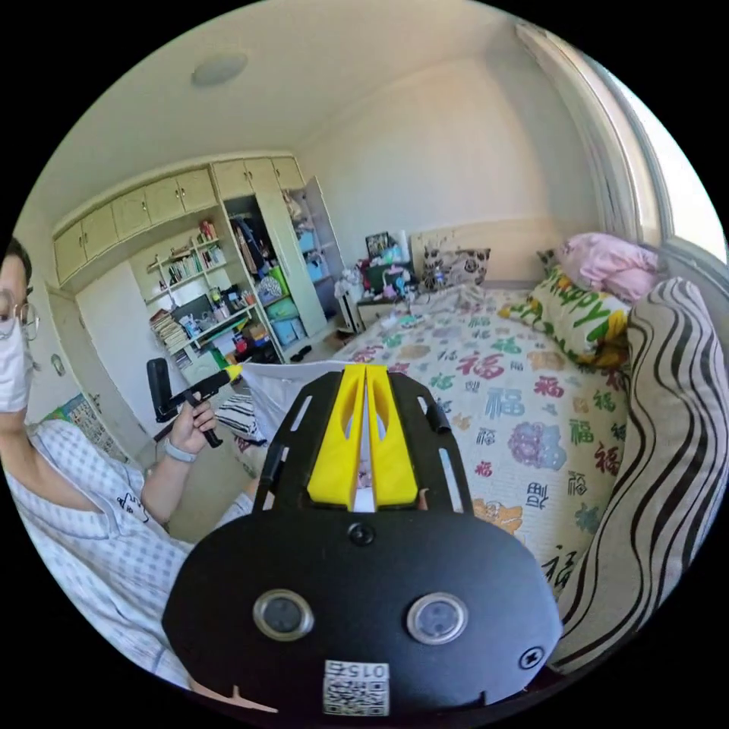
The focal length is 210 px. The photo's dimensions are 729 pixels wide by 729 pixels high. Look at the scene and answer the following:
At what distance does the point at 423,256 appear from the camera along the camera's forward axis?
2.65m

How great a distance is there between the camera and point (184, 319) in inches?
100.52

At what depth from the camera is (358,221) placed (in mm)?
3036

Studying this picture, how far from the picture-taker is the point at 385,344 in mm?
1780

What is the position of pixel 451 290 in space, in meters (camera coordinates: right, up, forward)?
(0.947, 0.907, 2.200)

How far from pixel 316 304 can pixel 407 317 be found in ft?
7.42

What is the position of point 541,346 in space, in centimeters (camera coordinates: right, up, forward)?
(112.8, 15.7, 110.5)

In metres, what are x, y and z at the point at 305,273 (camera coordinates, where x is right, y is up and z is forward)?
(-1.126, 1.759, 3.547)

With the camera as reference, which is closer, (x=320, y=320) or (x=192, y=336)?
(x=192, y=336)

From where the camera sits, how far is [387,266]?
2.75 meters

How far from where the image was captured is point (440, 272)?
93.13 inches

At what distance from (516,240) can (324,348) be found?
10.731 feet

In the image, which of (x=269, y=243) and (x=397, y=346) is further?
(x=269, y=243)

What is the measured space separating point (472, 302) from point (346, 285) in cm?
197.1

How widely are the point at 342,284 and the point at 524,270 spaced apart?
2.61 meters

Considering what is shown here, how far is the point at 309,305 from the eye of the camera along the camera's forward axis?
3.74m

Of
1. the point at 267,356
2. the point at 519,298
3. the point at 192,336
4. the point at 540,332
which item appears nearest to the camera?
the point at 540,332

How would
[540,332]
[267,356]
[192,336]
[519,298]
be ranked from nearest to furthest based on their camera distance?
1. [540,332]
2. [519,298]
3. [192,336]
4. [267,356]

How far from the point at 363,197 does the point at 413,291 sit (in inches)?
72.31

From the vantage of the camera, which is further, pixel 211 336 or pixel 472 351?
pixel 211 336

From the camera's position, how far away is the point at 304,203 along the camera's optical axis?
3236 millimetres

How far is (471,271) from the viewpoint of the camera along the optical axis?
7.202 ft

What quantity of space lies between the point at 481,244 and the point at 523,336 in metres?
1.70
